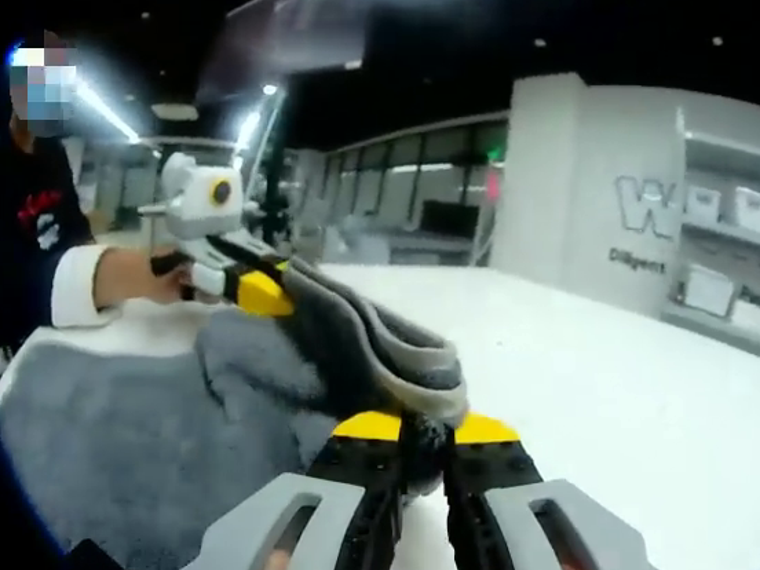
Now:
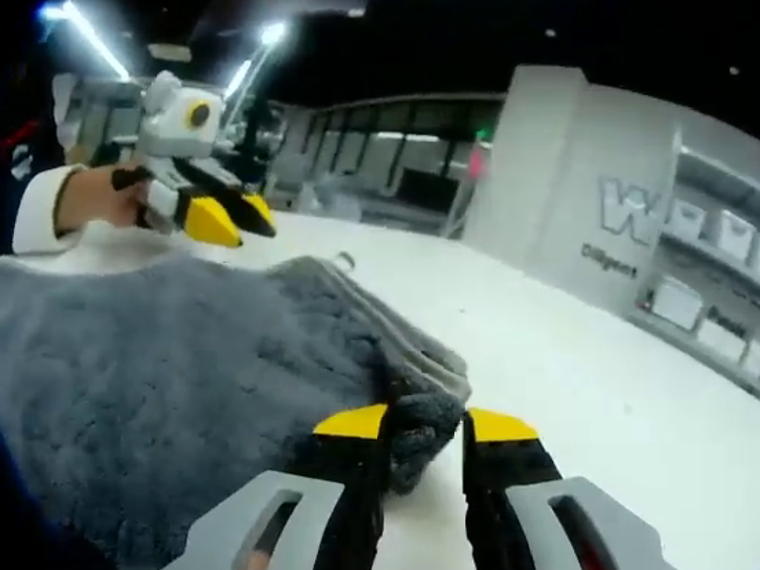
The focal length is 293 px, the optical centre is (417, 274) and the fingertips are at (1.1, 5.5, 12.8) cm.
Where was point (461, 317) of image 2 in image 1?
[499, 349]
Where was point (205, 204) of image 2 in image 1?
[255, 280]
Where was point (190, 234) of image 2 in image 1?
[244, 308]
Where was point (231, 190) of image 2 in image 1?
[266, 261]
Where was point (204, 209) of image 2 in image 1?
[255, 286]
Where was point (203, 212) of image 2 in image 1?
[254, 289]
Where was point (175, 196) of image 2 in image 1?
[221, 275]
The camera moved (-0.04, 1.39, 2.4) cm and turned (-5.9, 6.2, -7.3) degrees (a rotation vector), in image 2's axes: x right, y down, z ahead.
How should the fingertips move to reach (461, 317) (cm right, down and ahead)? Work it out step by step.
Match in image 1: (499, 349)
Lens distortion: small
Without the rotation = (499, 349) rotated by (5.9, -6.2, 7.3) degrees = (457, 324)
Parallax in y = 324 − 317 = 7 px, too small to triangulate
Depth ≈ 34.3 cm
Right of the camera ≈ 5.3 cm
Down from the camera ≈ 5.1 cm
From the fingertips = (right, down, depth) − fingertips = (5.3, 5.1, 34.3) − (1.1, 5.5, 12.8) = (4.2, -0.4, 21.5) cm
Between the fingers? no
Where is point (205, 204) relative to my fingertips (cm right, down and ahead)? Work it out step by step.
Match in image 1: (255, 280)
Lens distortion: too large to triangulate
Depth ≈ 15.9 cm
Right of the camera ≈ -14.6 cm
Down from the camera ≈ -4.8 cm
From the fingertips = (right, down, depth) − fingertips = (-14.6, -4.8, 15.9) − (1.1, 5.5, 12.8) = (-15.7, -10.3, 3.1) cm
Between the fingers? no
